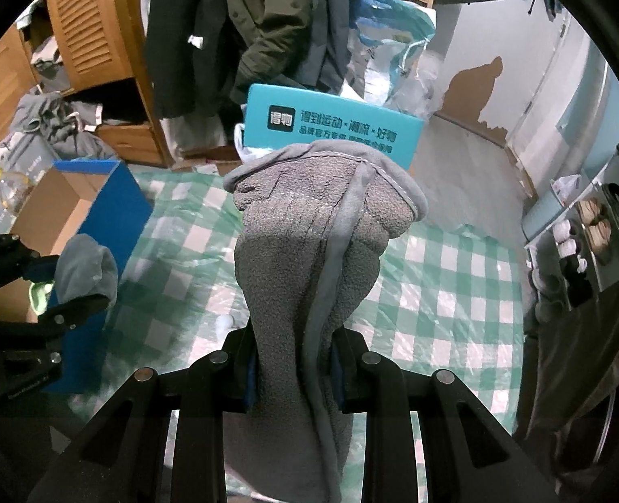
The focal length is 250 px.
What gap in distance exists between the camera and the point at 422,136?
1.12m

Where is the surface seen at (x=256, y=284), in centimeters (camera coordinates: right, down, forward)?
(-2.0, 1.3, 9.4)

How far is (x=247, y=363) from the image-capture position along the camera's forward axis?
0.08 metres

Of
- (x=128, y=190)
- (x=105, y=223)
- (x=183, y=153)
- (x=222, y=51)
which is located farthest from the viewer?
(x=183, y=153)

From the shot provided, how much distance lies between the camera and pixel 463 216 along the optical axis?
89.3 centimetres

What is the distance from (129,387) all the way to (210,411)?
29 mm

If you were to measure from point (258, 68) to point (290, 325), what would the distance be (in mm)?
456

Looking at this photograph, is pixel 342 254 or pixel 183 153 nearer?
pixel 342 254

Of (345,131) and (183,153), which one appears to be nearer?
(345,131)

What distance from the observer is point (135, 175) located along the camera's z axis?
13.89 inches

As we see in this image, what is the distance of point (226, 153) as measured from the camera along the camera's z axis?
74.4 cm

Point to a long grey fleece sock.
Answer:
(314, 270)

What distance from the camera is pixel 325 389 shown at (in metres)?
0.09

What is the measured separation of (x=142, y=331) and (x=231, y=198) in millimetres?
221

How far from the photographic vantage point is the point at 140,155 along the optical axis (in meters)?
0.77

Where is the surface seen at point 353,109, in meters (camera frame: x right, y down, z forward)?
(0.084, -0.261, 0.403)

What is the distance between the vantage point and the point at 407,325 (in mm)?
302

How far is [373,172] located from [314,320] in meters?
0.06
